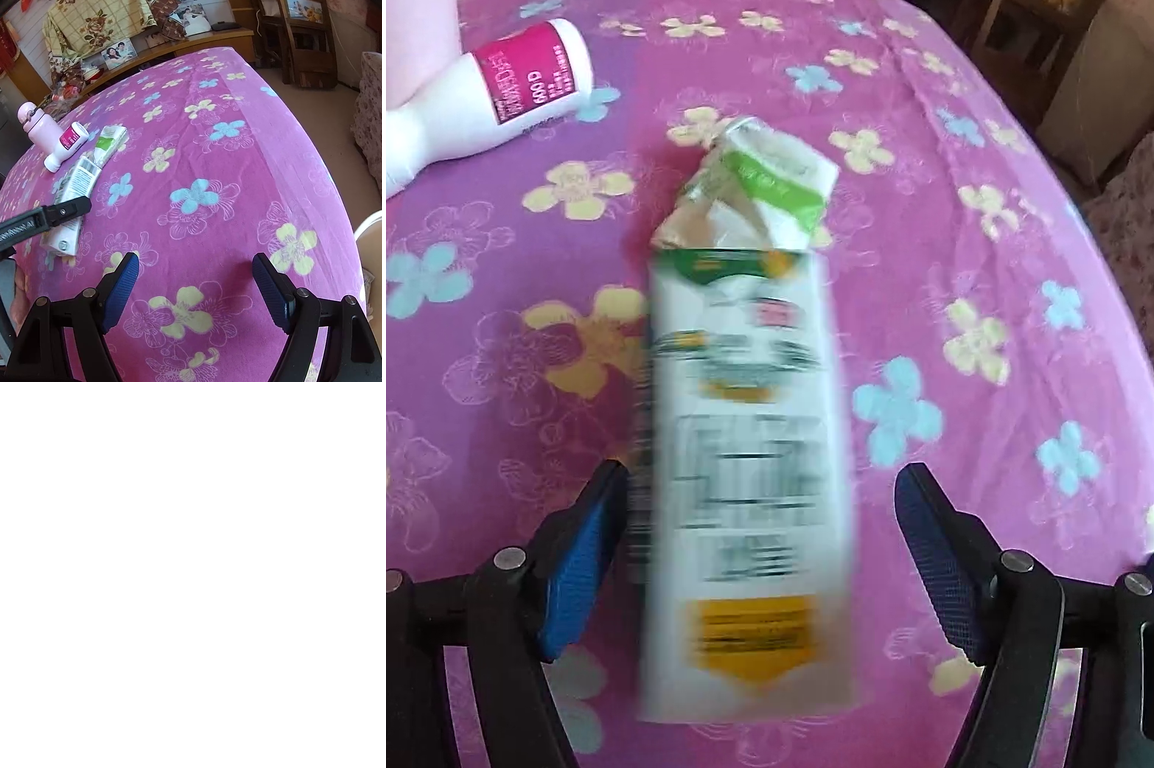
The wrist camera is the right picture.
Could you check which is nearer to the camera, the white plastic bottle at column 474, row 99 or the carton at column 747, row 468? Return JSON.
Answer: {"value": "carton"}
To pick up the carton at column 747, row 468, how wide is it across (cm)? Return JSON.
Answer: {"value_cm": 4.8}
